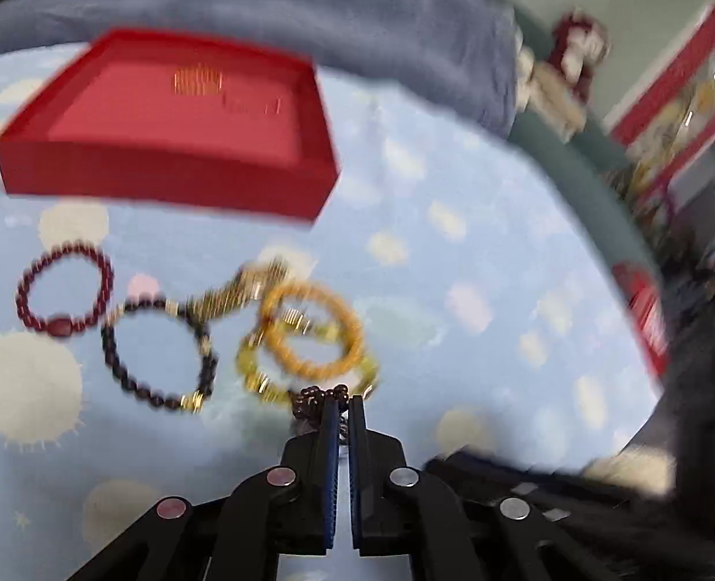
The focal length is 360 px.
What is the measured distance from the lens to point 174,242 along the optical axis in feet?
0.65

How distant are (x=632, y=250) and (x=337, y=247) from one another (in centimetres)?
116.0

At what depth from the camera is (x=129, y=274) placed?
0.17 meters

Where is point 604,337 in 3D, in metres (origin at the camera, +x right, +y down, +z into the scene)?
(0.336, 0.058, 0.397)

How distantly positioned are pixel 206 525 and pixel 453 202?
0.38 metres

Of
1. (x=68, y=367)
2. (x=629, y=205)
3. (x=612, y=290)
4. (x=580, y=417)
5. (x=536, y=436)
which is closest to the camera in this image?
(x=68, y=367)

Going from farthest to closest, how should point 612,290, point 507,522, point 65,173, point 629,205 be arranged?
point 629,205, point 612,290, point 65,173, point 507,522

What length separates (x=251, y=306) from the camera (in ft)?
0.65

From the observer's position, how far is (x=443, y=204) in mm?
366

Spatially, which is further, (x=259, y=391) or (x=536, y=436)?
(x=536, y=436)

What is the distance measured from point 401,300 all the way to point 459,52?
129.2cm

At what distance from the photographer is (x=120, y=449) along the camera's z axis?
12.4 cm

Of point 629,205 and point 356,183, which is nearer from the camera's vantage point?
point 356,183

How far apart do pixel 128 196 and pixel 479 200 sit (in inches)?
14.91

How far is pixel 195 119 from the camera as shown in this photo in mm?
273

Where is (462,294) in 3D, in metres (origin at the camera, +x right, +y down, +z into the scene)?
(0.088, 0.003, 0.292)

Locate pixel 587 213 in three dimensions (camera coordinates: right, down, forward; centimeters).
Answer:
(73.3, -25.7, 95.0)

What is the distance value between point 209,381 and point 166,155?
0.13 meters

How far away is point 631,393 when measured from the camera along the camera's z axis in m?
0.36

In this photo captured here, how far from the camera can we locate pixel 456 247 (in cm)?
33.0

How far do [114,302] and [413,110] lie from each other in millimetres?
497

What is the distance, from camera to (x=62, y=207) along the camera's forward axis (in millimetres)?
170
